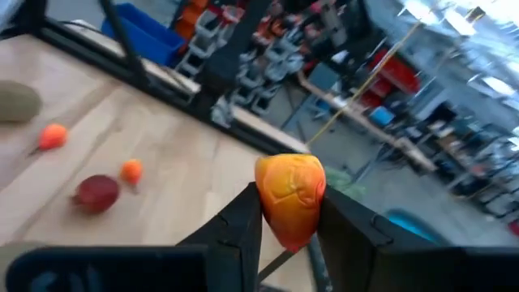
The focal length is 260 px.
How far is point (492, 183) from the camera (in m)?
4.958
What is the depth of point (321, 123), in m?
4.165
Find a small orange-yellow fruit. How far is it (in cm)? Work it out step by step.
Location: (290, 199)
Edge pixels: (286, 153), (301, 246)
Apparent span = sqrt((301 - 286)**2 + (246 - 153)**2) = 94 px
Actual span ~ 3.5 cm
Distance = focal length * actual span / apparent span = 260 * 3.5 / 94 = 9.7 cm
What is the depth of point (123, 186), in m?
0.377
